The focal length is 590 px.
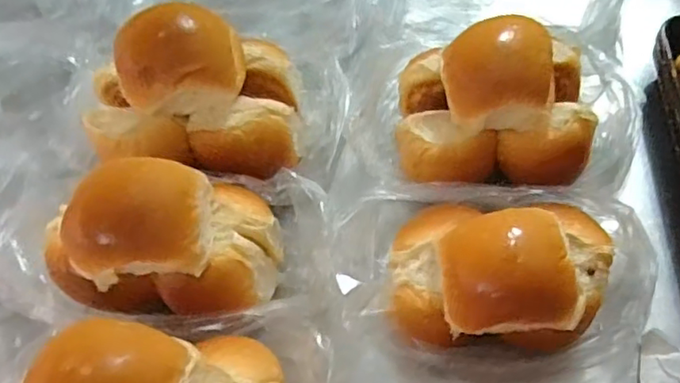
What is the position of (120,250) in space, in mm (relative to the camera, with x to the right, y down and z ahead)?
(-198, 58, 598)

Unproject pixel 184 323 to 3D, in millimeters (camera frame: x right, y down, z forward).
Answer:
(-157, 140, 648)

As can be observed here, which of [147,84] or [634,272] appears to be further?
[147,84]

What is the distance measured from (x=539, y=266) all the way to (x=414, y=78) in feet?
1.015

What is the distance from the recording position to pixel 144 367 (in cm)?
51.6

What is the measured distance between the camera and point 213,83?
70.2 cm

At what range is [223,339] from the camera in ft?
2.028

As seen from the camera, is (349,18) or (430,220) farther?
(349,18)

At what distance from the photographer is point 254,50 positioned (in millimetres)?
742

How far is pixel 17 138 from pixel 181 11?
0.287m

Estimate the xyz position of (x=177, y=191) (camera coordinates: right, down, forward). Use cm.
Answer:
(-14.4, 0.3, 59.1)

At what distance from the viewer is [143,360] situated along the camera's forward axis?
20.49 inches

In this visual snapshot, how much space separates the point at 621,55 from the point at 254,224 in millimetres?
538

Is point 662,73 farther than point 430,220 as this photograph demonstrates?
Yes

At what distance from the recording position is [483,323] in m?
0.514

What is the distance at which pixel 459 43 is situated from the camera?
24.99 inches

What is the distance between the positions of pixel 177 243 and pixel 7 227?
21.3 cm

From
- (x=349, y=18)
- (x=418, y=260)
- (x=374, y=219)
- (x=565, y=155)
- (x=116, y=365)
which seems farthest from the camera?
(x=349, y=18)

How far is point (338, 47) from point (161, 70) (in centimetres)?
26.2

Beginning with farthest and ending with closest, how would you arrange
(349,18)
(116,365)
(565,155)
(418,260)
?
1. (349,18)
2. (565,155)
3. (418,260)
4. (116,365)

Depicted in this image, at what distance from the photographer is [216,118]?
2.420ft

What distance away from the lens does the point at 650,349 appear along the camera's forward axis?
0.594m
